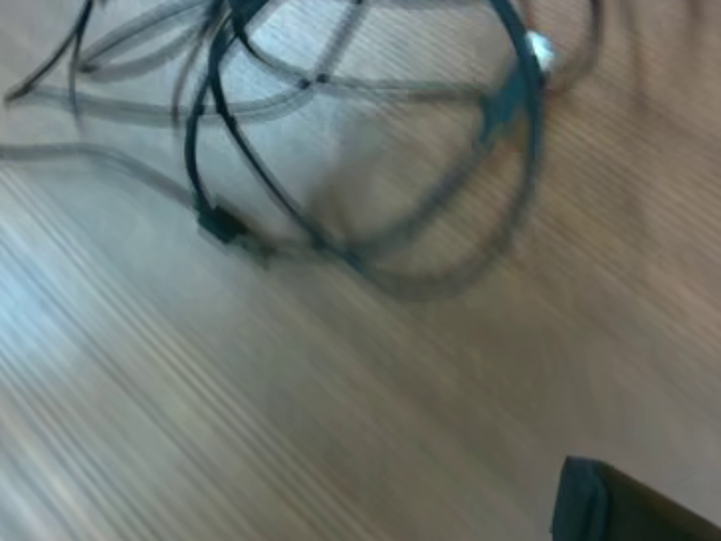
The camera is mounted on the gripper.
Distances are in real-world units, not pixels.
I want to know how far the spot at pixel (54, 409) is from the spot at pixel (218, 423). Straight line: 8.9 cm.
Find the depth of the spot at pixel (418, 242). The camera is 25.4 cm from the spot at pixel (418, 242).
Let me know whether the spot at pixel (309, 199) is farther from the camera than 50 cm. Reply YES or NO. NO
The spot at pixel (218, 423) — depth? Somewhere near 27.4 cm.
